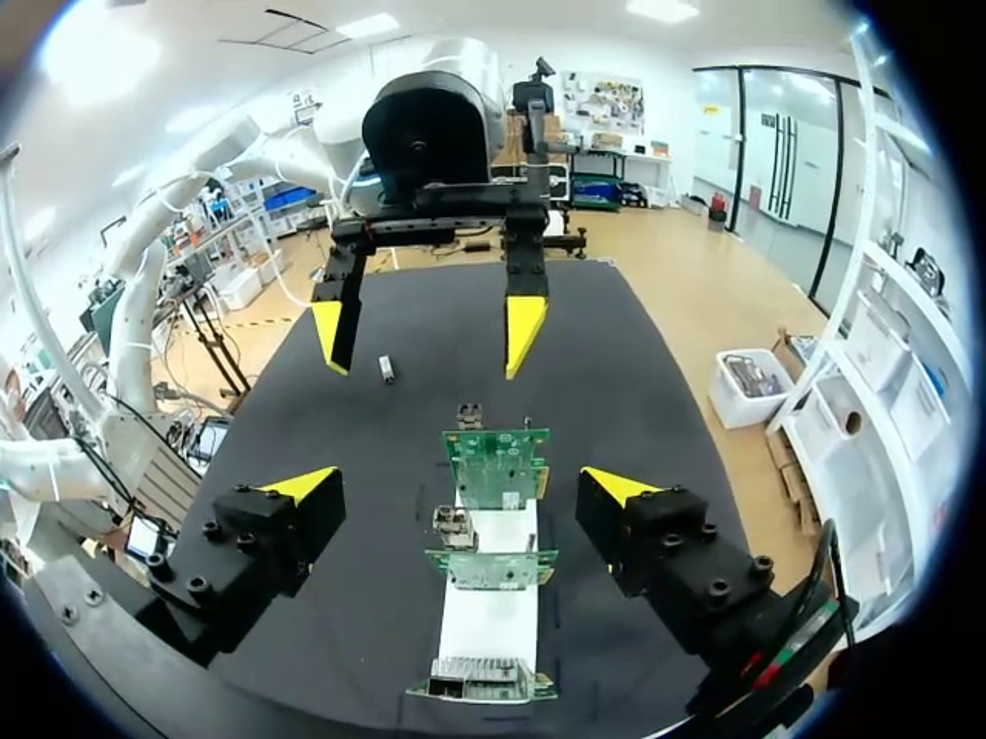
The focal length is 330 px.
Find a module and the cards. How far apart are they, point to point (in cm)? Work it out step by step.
Module: at (387, 368), depth: about 46.2 cm
Cards: at (496, 464), depth: about 21.4 cm
Difference in the image plane: about 15.3 cm
Depth difference = 46.2 - 21.4 = 24.8 cm
Distance = sqrt(difference in the image plane^2 + depth difference^2) = sqrt(15.3^2 + 24.8^2) = 29.1 cm
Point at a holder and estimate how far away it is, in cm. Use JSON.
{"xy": [490, 624], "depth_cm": 19.8}
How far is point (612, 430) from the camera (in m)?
0.346
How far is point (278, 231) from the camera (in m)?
3.825
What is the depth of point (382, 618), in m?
0.215
